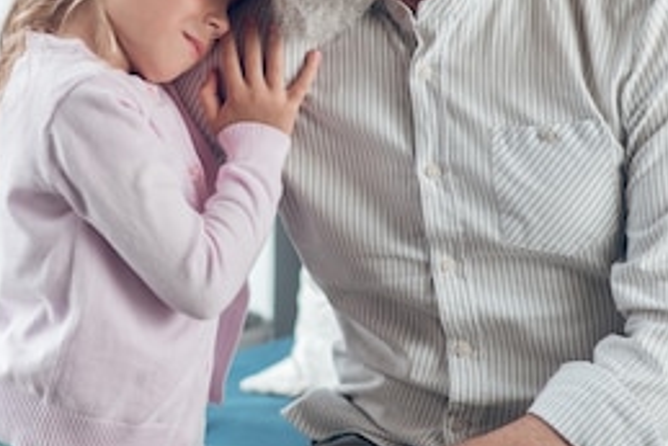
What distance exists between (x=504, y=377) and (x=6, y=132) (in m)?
0.48

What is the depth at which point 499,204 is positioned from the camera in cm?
220

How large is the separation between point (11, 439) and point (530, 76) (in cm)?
54

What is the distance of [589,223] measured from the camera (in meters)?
2.19

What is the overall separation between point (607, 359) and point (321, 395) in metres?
0.32

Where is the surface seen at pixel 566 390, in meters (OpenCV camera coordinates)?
(0.19, 0.14, 2.11)

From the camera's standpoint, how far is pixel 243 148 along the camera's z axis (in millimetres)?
2125

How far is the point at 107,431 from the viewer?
2.09 meters

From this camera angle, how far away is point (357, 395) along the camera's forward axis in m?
2.30

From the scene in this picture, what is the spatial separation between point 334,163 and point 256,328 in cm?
115

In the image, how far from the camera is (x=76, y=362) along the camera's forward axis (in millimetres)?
2076

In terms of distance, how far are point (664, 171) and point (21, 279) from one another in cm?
54

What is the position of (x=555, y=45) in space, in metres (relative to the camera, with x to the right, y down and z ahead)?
(0.19, -0.15, 2.19)

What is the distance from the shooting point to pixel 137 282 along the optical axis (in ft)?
6.87

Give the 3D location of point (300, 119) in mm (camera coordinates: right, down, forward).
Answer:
(-29, -91, 2257)

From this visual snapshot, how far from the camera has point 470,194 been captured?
2.21m

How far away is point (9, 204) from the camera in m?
2.11

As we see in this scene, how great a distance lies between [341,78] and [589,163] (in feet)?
0.76
